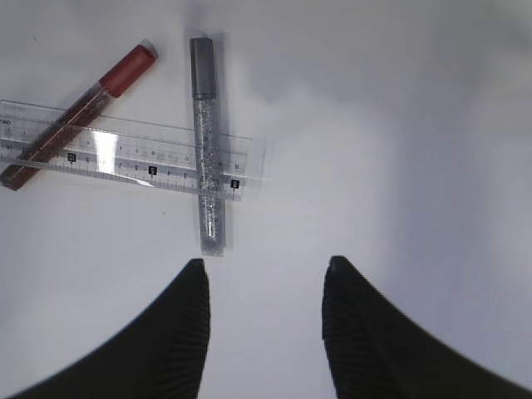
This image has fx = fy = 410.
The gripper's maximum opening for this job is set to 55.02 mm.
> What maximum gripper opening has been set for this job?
The maximum gripper opening is set to 55.02 mm.
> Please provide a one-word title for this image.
Stationery
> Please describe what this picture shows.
A transparent ruler lies across a dark red pen-like item and a grey pen-like item on a pale surface, with two dark gripper fingers at the lower edge.
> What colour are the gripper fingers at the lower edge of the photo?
The gripper fingers are black.
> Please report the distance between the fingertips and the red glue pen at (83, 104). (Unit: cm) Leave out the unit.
17.6
